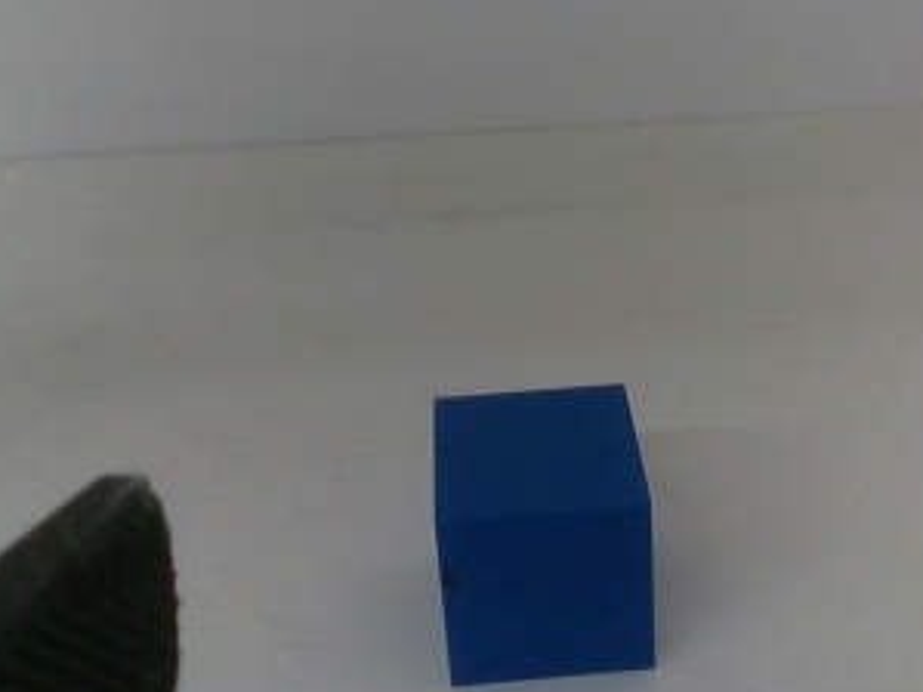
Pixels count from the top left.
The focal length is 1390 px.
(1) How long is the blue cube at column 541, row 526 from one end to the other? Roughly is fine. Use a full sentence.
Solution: In the real world, the longest dimension of the blue cube at column 541, row 526 is about 69 millimetres.
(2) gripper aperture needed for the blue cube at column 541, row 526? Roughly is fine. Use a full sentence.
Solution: The span of the blue cube at column 541, row 526 from edge to edge is 48 millimetres.
